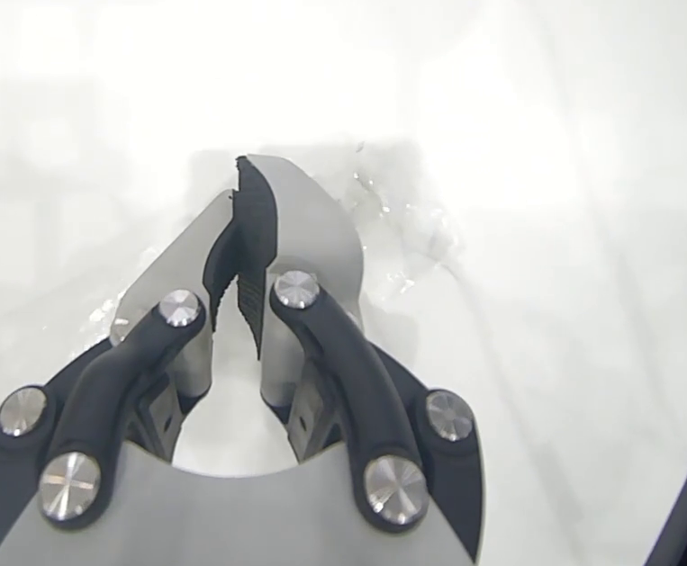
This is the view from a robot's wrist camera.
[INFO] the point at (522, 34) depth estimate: 0.121 m
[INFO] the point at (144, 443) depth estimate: 0.075 m
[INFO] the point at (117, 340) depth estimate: 0.079 m
